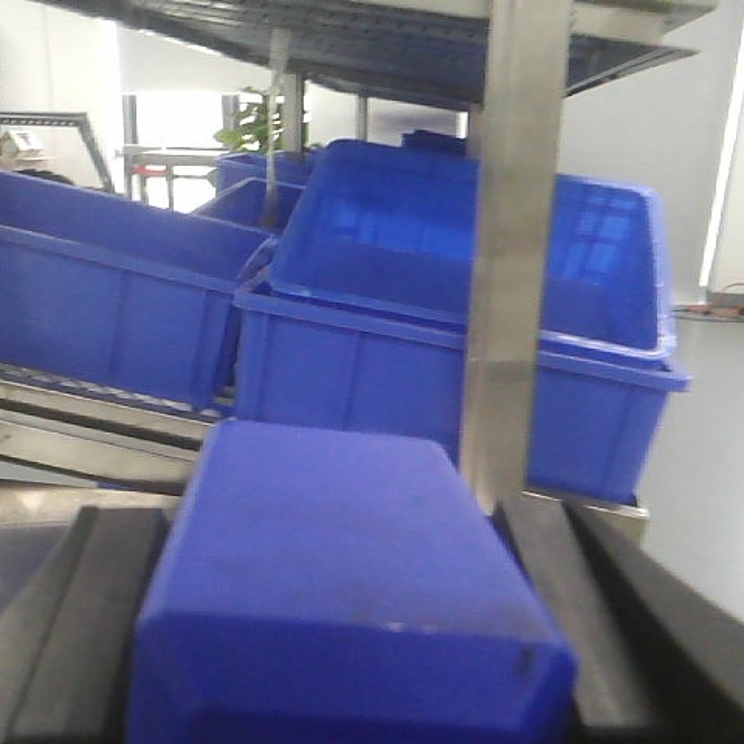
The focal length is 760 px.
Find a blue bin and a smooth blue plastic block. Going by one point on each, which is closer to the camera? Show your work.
Blue bin: at (338, 597), depth ~ 7.5 cm
Smooth blue plastic block: at (76, 282), depth ~ 86.1 cm
Depths: 7.5 < 86.1
Closer to the camera: blue bin
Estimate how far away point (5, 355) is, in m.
0.903
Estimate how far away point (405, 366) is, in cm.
77.1
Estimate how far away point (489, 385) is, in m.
0.684
